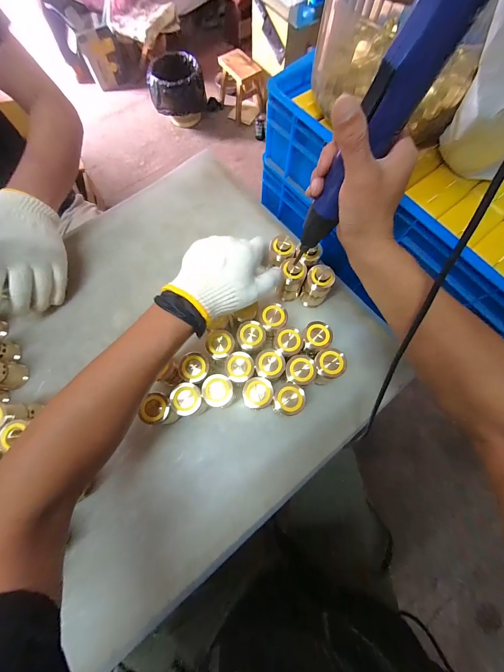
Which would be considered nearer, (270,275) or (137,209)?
(270,275)

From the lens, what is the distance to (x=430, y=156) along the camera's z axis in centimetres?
34.3

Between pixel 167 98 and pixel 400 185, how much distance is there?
2.036m

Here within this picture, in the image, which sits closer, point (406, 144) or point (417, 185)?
point (406, 144)

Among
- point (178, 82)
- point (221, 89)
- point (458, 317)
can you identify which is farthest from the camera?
point (221, 89)

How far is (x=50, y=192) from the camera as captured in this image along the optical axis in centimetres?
42.1

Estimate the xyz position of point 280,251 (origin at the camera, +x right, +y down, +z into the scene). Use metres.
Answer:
(0.045, -0.133, 0.398)

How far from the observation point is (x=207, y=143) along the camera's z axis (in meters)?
1.723

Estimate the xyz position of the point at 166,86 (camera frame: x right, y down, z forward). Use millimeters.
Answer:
(-520, -1516, 1538)

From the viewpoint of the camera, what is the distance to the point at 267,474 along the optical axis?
36.7cm

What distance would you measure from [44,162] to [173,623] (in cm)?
78.5

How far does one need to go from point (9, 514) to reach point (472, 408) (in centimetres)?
40.1

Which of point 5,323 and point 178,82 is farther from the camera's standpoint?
point 178,82

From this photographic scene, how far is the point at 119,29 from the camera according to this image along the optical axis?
171.1 centimetres

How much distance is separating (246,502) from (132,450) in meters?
0.180

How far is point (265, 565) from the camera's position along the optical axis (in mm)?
471

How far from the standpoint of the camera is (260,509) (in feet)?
1.165

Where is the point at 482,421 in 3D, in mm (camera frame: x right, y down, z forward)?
(222, 82, 243)

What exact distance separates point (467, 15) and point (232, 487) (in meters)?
0.482

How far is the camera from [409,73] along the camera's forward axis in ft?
0.553

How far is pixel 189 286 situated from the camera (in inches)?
10.97

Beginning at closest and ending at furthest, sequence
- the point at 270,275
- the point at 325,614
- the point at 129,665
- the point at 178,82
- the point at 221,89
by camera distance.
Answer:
the point at 270,275, the point at 129,665, the point at 325,614, the point at 178,82, the point at 221,89

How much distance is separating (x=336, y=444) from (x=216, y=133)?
212.8 cm
